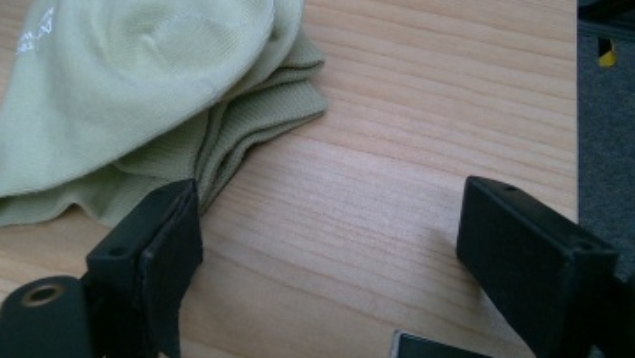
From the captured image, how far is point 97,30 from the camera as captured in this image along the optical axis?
10.2 centimetres

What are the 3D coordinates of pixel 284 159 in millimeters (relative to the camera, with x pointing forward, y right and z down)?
(118, -10, -6)

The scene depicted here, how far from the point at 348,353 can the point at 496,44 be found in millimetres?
124

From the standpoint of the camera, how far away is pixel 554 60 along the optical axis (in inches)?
5.72

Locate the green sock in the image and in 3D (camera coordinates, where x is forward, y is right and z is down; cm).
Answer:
[145,78], at (9.6, -4.4, -2.6)

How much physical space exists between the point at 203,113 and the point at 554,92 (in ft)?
0.393

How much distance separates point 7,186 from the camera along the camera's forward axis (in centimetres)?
9.4

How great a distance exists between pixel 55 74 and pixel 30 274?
5.4 cm

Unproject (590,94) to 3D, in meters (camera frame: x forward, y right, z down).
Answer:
(0.887, 0.614, -0.191)

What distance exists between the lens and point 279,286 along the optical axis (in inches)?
3.93

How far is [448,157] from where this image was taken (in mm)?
122

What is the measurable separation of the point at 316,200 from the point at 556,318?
6.4 centimetres

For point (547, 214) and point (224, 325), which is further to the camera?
point (224, 325)

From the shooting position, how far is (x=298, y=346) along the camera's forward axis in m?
0.093

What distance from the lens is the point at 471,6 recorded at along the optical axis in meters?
0.159

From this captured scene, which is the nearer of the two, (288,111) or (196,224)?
(196,224)

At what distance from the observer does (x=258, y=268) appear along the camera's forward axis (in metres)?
0.102

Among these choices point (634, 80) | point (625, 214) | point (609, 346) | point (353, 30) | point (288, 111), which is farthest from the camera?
point (634, 80)
